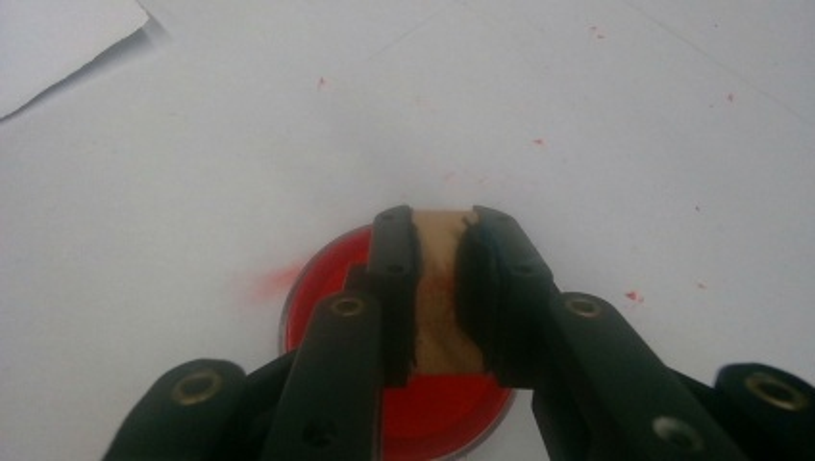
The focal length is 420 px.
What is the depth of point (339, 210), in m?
0.165
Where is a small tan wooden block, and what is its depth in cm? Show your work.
Pixel: (441, 289)
Opposite edges: (448, 210), (448, 373)
Apparent size = 373 - 210 = 163 px
True size: about 4.0 cm
Distance = focal length * true size / apparent size = 420 * 4.0 / 163 = 10.3 cm
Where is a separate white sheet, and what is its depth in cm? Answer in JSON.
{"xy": [58, 33], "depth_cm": 18.4}
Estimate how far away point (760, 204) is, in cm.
18.5
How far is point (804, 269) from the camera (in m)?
0.175
